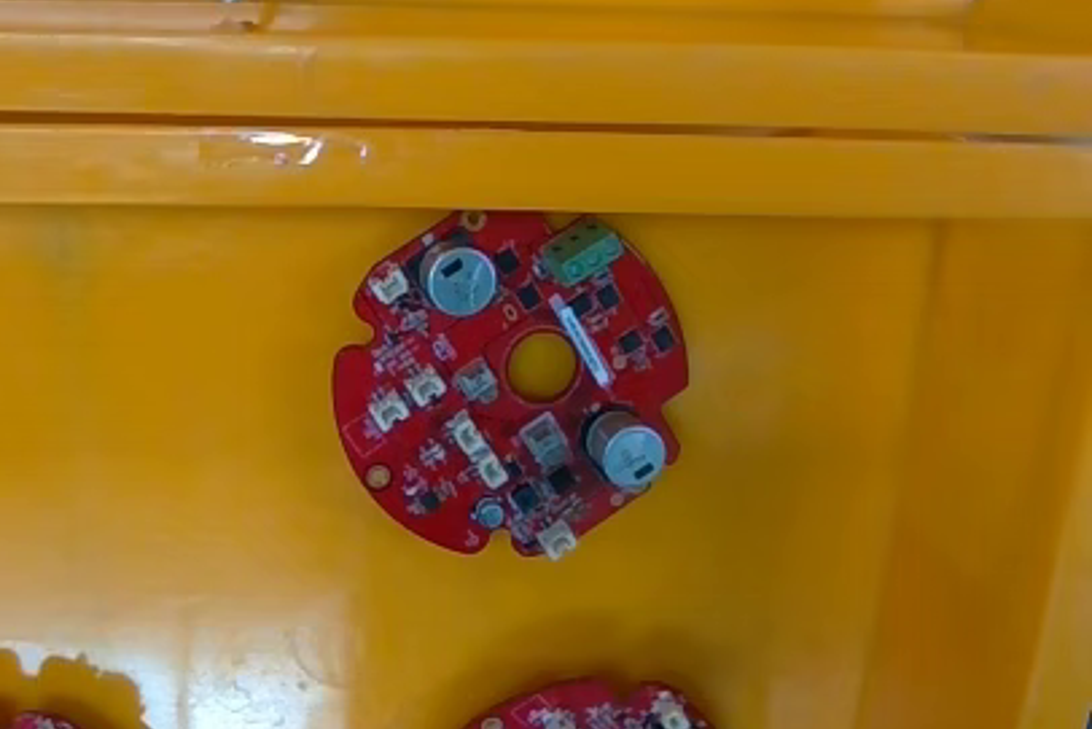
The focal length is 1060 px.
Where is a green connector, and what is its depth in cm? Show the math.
Pixel: (579, 251)
Endpoints: (549, 272), (610, 232)
Span in pixels = √((610 − 549)² + (272 − 232)²) = 73 px
Real span ≈ 1.7 cm
Distance = focal length × real span / span in pixels = 1060 × 1.7 / 73 = 24.7 cm
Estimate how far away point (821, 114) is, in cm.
19.6
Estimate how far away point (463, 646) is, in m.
0.30
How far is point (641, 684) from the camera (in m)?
0.29
